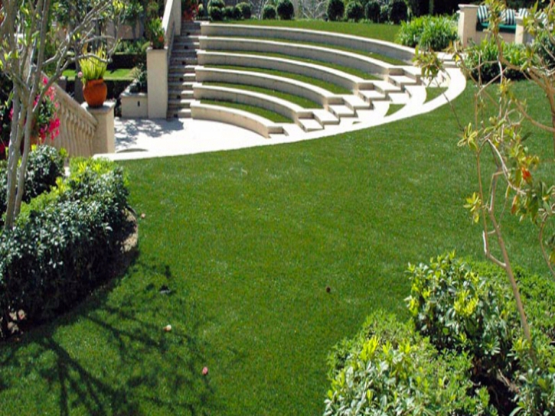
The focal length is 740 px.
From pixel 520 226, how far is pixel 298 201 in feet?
7.54

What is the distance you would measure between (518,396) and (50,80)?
4616 millimetres

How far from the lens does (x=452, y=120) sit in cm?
1105

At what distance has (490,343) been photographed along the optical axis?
4641 millimetres

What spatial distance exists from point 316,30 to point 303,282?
14.2 meters

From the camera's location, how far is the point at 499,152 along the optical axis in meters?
4.14

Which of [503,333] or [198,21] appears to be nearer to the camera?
[503,333]

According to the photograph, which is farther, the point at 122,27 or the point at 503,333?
the point at 122,27

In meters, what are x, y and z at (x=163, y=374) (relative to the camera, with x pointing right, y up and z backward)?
(-0.80, -1.16, -5.12)

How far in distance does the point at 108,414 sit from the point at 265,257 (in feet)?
7.75

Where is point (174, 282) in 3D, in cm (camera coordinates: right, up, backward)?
(-88, -64, -626)

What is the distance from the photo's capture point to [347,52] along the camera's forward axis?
17594 millimetres

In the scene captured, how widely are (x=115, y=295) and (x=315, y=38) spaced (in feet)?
46.2

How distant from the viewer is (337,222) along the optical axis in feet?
24.4

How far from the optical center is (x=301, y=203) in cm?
785

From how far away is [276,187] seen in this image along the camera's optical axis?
8.28 meters

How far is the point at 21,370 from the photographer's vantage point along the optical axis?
16.9 ft

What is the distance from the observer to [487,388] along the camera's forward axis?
15.4 feet

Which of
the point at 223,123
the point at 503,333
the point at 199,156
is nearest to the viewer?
the point at 503,333

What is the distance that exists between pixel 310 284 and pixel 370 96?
8.94 metres

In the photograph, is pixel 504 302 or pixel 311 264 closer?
pixel 504 302

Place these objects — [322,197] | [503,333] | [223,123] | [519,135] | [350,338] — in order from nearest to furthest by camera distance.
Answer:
[519,135] → [503,333] → [350,338] → [322,197] → [223,123]

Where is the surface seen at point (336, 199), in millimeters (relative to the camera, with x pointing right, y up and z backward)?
(640, 87, -7977)
